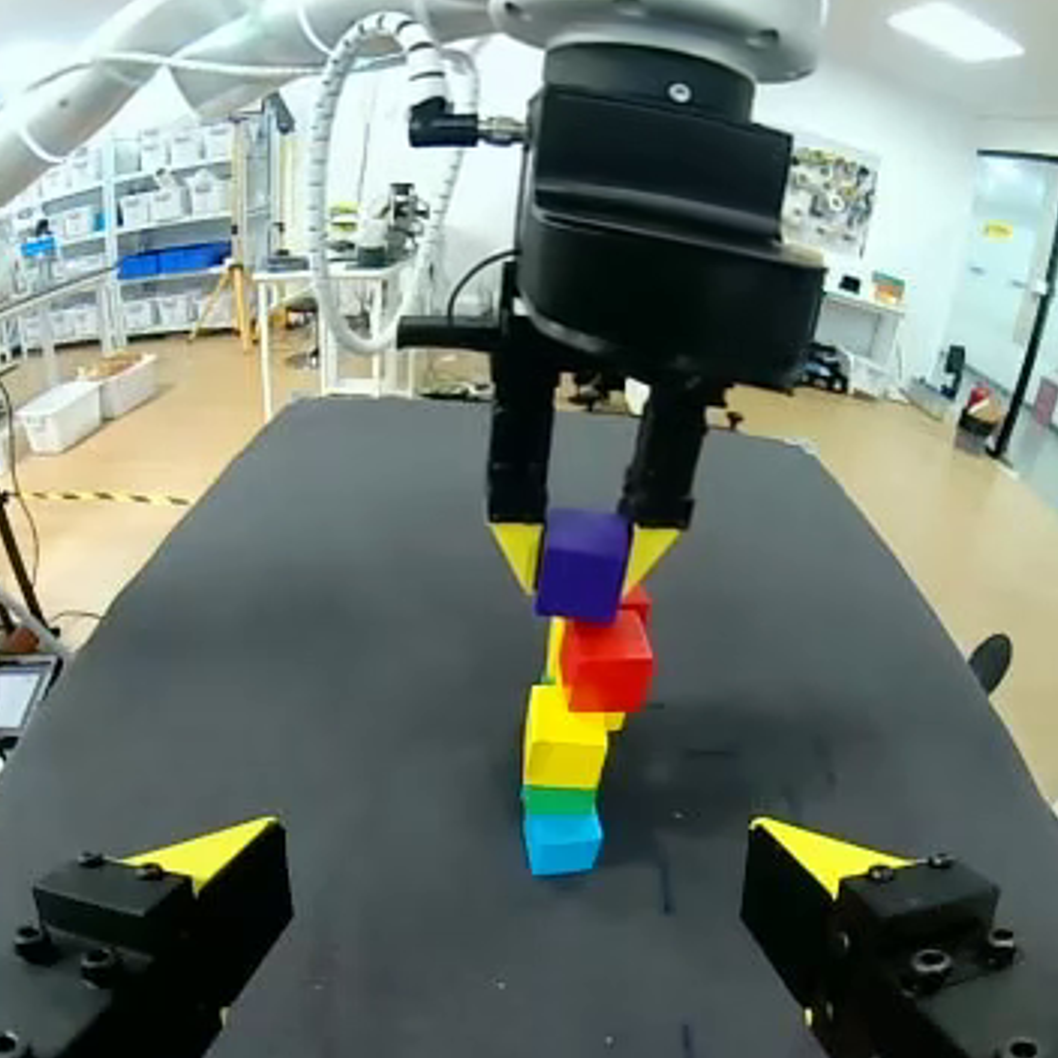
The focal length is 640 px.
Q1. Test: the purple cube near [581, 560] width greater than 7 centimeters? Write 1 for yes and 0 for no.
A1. 0

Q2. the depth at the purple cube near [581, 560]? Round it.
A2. 22 centimeters

